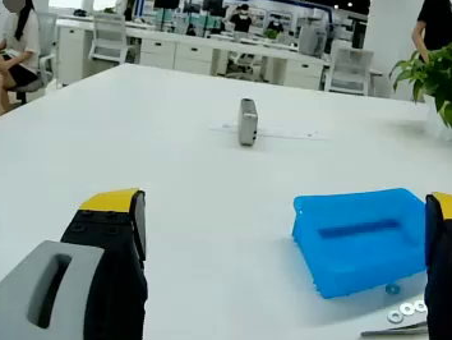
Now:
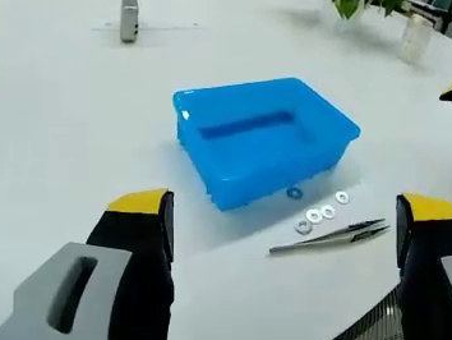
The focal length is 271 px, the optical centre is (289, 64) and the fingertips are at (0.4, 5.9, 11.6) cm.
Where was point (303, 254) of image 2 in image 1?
[392, 339]
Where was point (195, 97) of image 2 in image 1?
[315, 203]
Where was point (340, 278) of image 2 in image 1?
out of view
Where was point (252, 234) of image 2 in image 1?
[348, 319]
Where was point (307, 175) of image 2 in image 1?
[406, 274]
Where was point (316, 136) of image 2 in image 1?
[417, 241]
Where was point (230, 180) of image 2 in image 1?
[336, 274]
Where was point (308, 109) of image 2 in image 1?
[413, 217]
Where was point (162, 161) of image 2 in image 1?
[275, 254]
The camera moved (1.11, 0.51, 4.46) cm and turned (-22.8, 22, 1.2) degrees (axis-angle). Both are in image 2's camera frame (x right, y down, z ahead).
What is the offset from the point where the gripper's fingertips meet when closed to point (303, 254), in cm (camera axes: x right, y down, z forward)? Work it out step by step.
Match in image 1: (392, 339)
Lens distortion: too large to triangulate
Depth by eye: about 18.3 cm
Right of the camera: about 1.1 cm
Down from the camera: about 15.6 cm
Offset = (right, down, depth) - fingertips = (1.1, 15.6, 18.3) - (0.4, 5.9, 11.6) = (0.7, 9.7, 6.7) cm
Would closing now pinch that exact spot? no
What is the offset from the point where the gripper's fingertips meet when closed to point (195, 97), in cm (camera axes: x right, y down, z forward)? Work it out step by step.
Match in image 1: (315, 203)
Lens distortion: too large to triangulate
Depth by eye: about 26.3 cm
Right of the camera: about -9.5 cm
Down from the camera: about 3.4 cm
Offset = (right, down, depth) - fingertips = (-9.5, 3.4, 26.3) - (0.4, 5.9, 11.6) = (-9.9, -2.5, 14.7) cm
Would closing now pinch that exact spot? no
